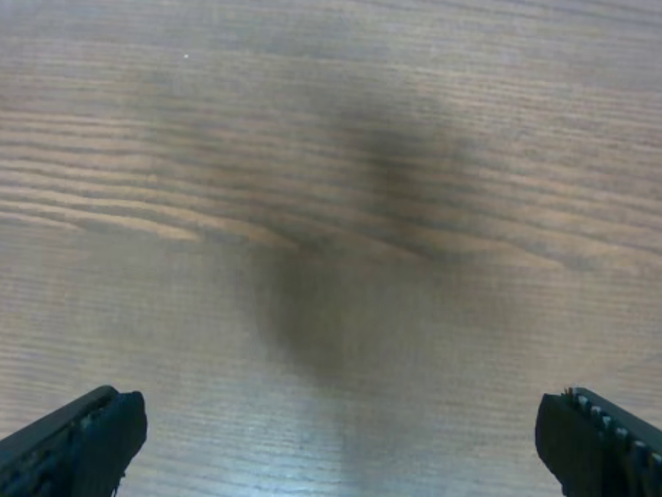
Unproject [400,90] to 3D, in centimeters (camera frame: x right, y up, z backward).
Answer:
(4.8, 10.9, -32.0)

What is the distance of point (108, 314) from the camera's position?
27.7 centimetres

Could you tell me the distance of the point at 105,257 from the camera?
0.29 metres

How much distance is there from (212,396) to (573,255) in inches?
8.98

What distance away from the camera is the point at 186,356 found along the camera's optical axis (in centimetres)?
26.8

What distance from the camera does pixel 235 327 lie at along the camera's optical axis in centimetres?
27.2

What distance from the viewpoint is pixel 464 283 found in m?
0.28

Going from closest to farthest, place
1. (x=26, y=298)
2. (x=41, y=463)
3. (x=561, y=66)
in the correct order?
(x=41, y=463), (x=26, y=298), (x=561, y=66)

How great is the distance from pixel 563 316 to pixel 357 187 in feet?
0.48

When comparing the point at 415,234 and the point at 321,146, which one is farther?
the point at 321,146

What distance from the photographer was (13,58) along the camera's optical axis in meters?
0.34

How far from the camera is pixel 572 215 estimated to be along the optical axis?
11.32 inches

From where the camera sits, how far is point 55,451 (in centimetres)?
7.6

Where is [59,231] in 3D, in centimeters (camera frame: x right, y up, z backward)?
(-16.9, 1.1, -29.5)

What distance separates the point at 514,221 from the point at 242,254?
0.17 meters

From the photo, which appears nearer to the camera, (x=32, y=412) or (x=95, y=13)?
(x=32, y=412)

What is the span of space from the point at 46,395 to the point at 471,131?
0.30m

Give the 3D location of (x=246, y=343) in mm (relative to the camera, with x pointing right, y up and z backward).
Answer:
(-48, -54, -269)

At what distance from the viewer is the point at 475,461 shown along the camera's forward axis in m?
0.24

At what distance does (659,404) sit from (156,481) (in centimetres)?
27.7

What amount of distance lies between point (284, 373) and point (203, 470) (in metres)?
0.07

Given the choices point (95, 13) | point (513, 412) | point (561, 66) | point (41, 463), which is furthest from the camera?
point (95, 13)

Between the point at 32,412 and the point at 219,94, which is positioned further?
the point at 219,94
